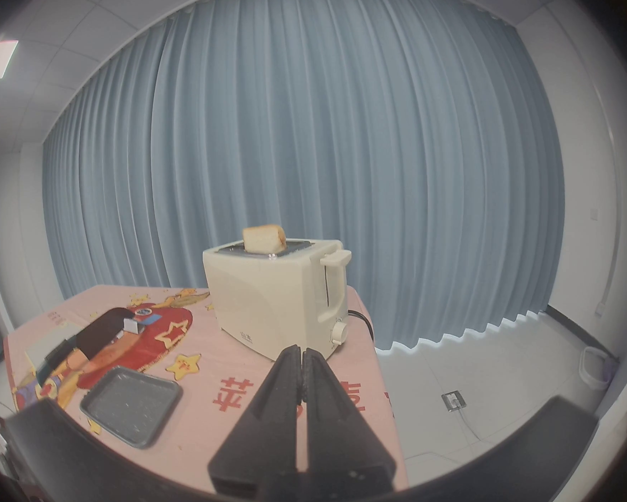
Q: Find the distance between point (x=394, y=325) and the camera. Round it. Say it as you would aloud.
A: One hundred eight centimetres
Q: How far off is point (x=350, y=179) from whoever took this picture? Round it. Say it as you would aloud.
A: Eighty-three centimetres
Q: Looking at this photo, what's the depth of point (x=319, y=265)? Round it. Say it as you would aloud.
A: Twenty-one centimetres
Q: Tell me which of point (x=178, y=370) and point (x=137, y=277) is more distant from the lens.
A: Point (x=137, y=277)
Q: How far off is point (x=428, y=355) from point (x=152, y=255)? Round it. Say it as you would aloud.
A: One hundred ninety-nine centimetres
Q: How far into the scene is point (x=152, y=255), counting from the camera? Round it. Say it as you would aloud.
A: One hundred centimetres
